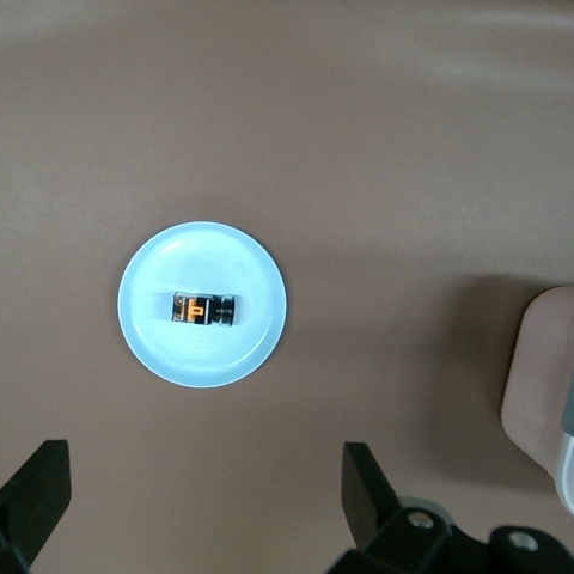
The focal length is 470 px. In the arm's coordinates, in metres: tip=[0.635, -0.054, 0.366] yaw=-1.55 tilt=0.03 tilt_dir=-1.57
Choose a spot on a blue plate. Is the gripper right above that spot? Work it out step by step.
Blue plate: at (201, 256)
Spot straight below the gripper: (218, 322)
Offset right in the image ≈ -0.018 m
Offset up in the image ≈ 0.071 m
Image right, in the arm's axes = (cos(yaw), sin(yaw)) = (cos(-1.55), sin(-1.55)) = (0.021, -1.000)
Image up, in the arm's axes = (-sin(yaw), cos(yaw)) = (1.000, 0.021)
Move = offset right × image right + offset up × image up = -0.018 × (0.021, -1.000) + 0.071 × (1.000, 0.021) = (0.071, 0.019) m
Target = tip + move = (0.635, -0.054) + (0.071, 0.019) = (0.706, -0.035) m
Distance to move = √(0.071² + 0.019²) = 0.073 m
Lined up (within 0.02 m)? 0.073 ≥ 0.02, so no
